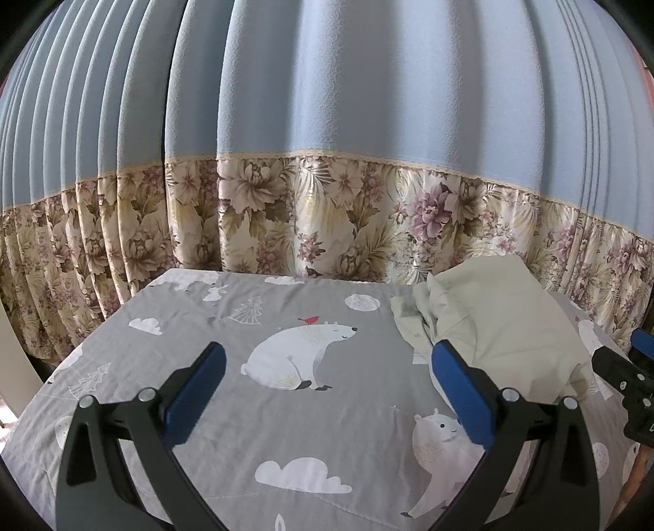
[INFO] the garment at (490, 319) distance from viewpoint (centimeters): 25.9
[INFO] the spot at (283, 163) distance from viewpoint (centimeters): 52.4
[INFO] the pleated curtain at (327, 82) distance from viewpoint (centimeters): 36.5
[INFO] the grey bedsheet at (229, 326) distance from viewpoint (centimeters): 34.3
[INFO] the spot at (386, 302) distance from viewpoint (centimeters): 42.4
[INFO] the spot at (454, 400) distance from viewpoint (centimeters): 8.2
